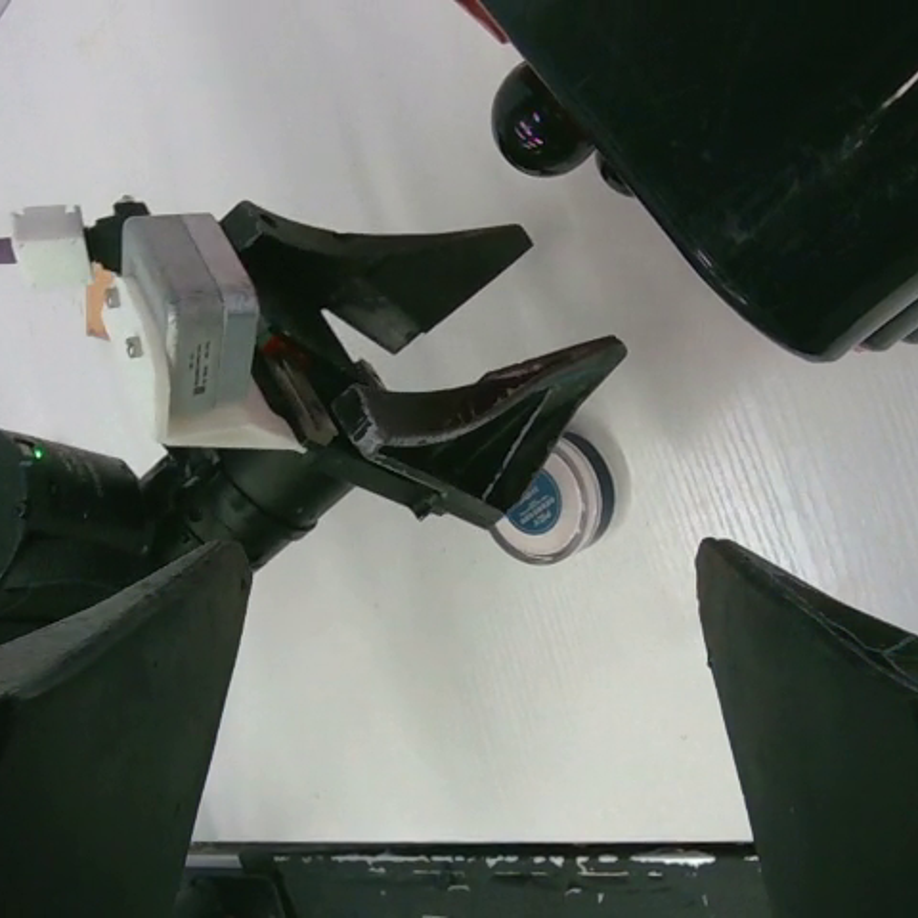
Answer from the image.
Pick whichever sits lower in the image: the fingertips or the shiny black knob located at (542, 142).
the fingertips
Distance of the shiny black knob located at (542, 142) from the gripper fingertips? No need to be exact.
approx 122 millimetres
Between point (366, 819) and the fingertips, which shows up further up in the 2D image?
the fingertips
